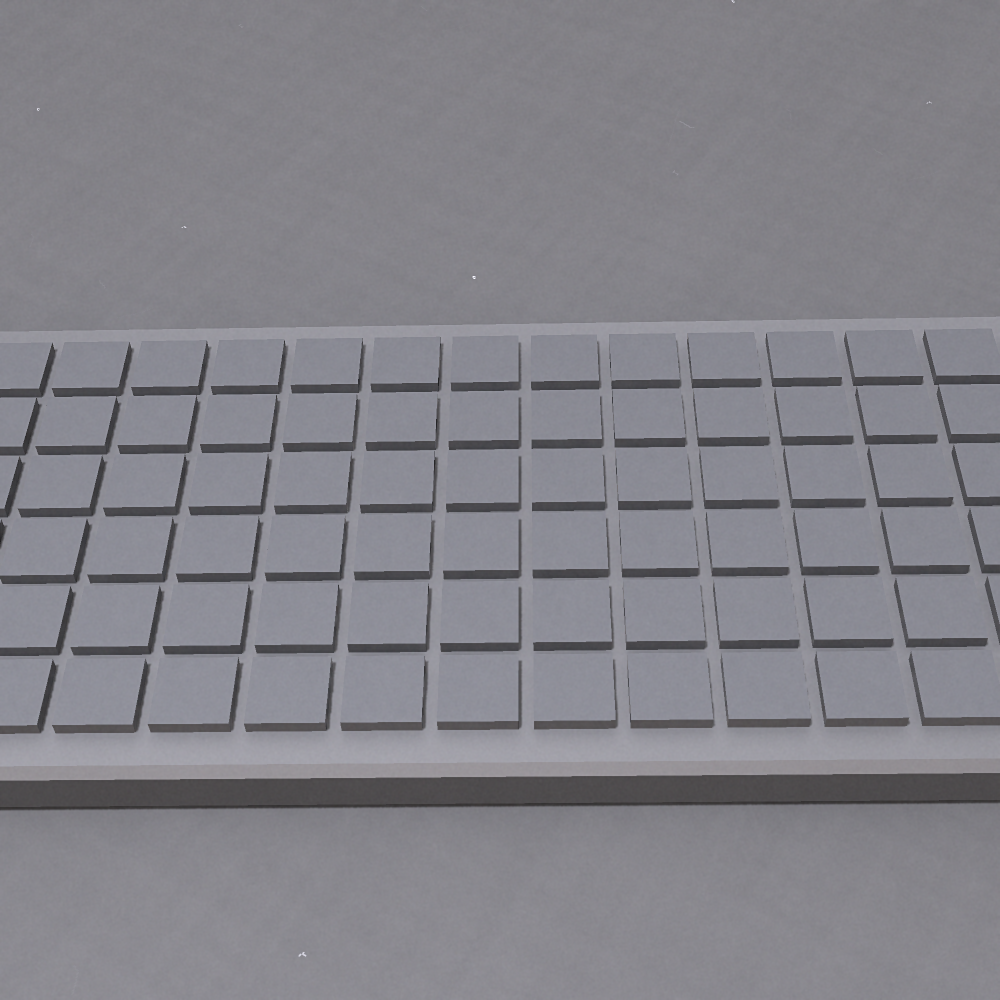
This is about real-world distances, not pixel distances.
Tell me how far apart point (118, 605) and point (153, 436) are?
0.161ft

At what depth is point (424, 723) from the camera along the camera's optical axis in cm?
30.9

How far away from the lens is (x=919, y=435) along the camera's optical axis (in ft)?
1.161

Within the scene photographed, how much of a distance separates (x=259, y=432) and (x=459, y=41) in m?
0.193

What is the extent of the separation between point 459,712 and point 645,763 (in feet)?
0.123

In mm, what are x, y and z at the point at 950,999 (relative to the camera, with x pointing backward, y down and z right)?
(-283, 91, 82)

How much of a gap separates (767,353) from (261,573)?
5.23 inches

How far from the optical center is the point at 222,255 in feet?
1.406

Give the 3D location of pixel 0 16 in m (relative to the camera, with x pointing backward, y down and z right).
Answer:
(-0.513, -0.159, -0.164)

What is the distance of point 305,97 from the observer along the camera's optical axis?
1.567 feet

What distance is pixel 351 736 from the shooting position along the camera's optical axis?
0.308 m

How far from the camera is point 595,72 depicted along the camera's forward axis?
48.2 cm

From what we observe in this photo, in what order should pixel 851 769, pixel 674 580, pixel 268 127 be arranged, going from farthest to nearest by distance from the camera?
pixel 268 127, pixel 674 580, pixel 851 769

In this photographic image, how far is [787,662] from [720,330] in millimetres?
102

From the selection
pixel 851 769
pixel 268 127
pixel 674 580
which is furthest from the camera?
pixel 268 127

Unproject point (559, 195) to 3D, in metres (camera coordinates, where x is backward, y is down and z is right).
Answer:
(-0.442, -0.086, 0.017)

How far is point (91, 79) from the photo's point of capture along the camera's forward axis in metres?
0.487

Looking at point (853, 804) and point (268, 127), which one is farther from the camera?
point (268, 127)

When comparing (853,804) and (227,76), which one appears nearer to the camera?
(853,804)

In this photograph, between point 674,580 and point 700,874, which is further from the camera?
point 674,580

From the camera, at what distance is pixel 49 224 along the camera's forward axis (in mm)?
440

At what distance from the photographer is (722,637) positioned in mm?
318

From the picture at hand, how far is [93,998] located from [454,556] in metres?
0.113
